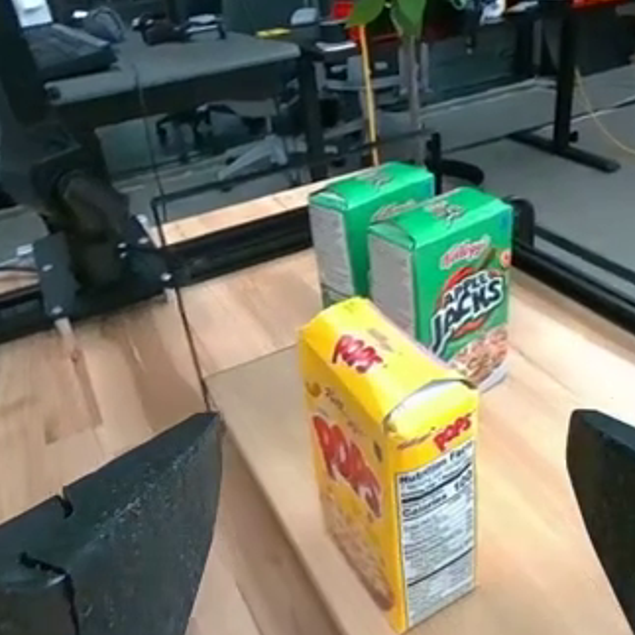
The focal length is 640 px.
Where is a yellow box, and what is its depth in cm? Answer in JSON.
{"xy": [390, 466], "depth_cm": 22.1}
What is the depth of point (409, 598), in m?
0.266
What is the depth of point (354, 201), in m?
0.380
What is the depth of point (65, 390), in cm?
53.8
